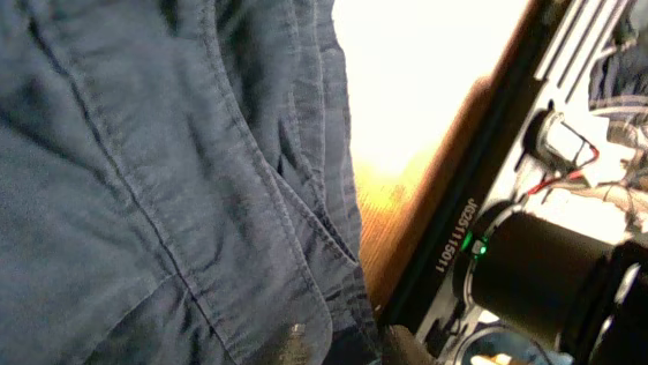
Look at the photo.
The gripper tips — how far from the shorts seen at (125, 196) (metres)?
0.083 metres

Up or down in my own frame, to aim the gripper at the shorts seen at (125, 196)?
up

